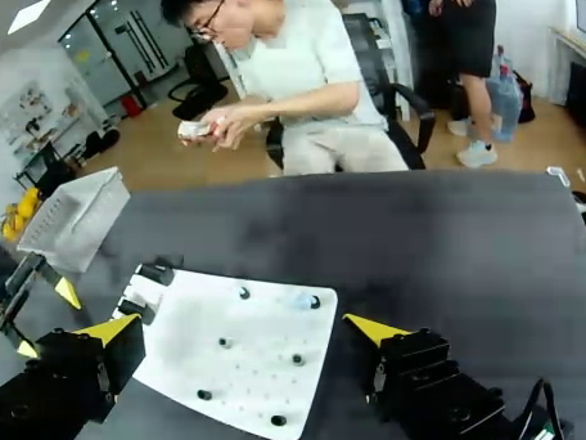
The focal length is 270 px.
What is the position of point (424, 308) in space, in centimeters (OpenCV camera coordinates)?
(13.3, 8.4, 23.7)

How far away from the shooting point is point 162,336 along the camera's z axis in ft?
0.914

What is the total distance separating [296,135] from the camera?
79.9 centimetres

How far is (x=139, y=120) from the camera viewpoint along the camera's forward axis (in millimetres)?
3699

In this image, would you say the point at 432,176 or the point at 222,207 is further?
the point at 222,207

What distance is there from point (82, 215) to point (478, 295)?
624mm

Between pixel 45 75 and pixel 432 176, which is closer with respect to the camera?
pixel 432 176

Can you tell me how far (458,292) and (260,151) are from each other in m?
1.834

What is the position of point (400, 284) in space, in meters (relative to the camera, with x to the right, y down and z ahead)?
(0.112, 0.065, 0.261)

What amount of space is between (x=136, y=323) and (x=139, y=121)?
14.867ft

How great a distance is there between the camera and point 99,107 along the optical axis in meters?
3.645

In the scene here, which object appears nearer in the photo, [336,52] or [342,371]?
[342,371]

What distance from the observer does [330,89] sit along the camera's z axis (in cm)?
59.8

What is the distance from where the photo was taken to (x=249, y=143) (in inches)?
80.77

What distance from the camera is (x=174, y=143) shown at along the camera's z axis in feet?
8.275

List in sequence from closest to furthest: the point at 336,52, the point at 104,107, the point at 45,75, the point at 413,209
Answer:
the point at 413,209 < the point at 336,52 < the point at 45,75 < the point at 104,107

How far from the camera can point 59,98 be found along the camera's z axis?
2.881 meters

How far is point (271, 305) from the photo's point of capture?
27.7cm

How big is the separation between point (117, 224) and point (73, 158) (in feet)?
13.827

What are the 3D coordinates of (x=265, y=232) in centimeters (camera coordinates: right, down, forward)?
(-3.7, 1.6, 36.1)

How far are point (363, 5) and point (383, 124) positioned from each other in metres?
1.488

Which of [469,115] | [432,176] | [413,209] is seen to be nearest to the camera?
[413,209]

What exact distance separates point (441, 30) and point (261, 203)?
1869mm
